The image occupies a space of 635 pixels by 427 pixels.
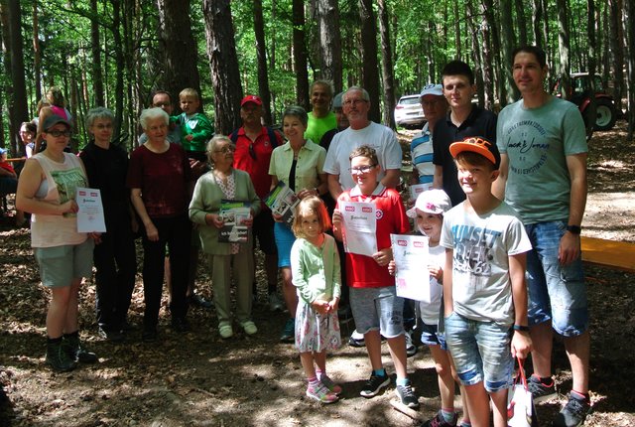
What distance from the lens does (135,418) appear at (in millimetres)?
3939

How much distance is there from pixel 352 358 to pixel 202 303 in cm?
212

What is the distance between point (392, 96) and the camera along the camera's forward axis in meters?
17.1

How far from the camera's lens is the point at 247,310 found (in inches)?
218

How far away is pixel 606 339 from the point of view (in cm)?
480

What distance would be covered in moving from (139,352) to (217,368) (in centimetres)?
85

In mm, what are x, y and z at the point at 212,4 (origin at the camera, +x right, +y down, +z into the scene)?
(-1257, -2507, 6762)

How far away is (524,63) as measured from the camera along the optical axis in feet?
11.2

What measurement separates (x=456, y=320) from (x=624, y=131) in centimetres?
1963

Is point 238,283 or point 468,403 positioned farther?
point 238,283

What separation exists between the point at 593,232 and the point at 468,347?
6.13 metres

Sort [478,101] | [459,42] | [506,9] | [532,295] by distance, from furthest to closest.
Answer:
[459,42] → [478,101] → [506,9] → [532,295]

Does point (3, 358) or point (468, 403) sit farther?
point (3, 358)

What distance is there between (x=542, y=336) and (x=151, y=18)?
10.2 metres

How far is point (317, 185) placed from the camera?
5.14m

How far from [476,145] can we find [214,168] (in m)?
3.05

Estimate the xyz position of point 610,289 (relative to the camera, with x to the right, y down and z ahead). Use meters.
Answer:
(3.10, 0.80, 5.96)

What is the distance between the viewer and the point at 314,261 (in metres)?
4.12

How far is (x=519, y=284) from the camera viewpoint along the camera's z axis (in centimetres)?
281

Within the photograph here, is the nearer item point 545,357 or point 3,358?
point 545,357

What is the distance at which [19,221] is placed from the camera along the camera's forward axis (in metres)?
6.45

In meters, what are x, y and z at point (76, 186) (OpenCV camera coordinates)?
(-2.00, -0.23, 4.68)

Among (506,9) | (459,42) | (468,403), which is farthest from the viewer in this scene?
(459,42)
